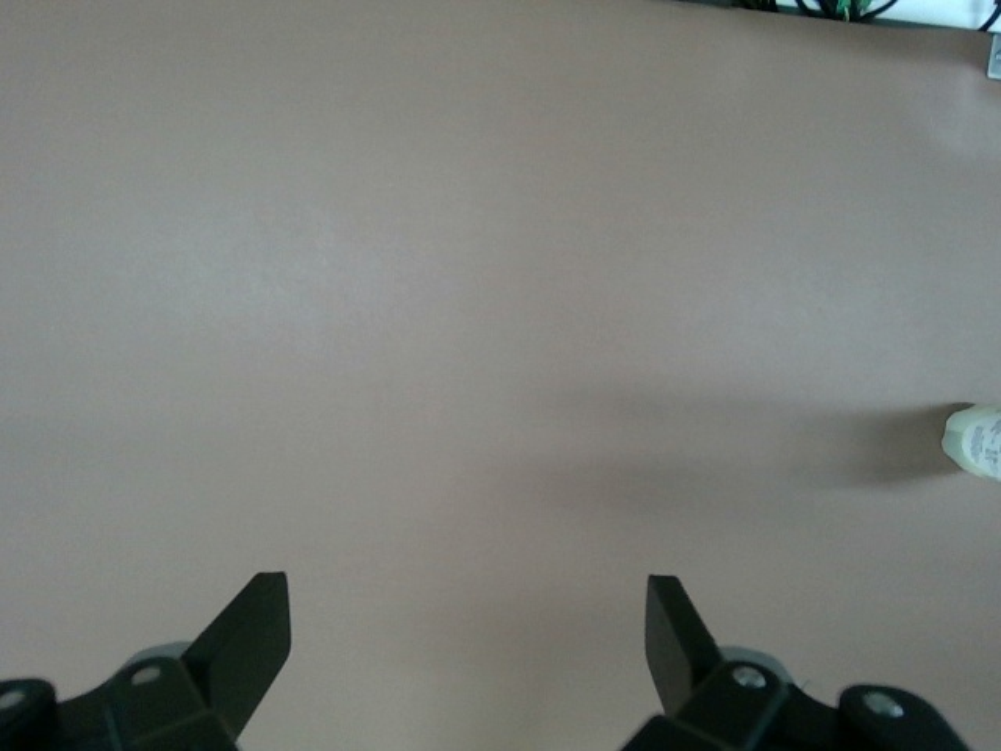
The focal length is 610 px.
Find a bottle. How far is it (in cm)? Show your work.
Location: (972, 441)
Edge pixels: (971, 407), (971, 471)
Apparent span = 471 - 407 = 64 px
True span ≈ 6.7 cm
Depth = focal length × true span / apparent span = 610 × 6.7 / 64 = 63.9 cm
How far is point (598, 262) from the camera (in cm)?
60.4
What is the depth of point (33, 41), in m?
0.559
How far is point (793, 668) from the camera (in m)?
0.655
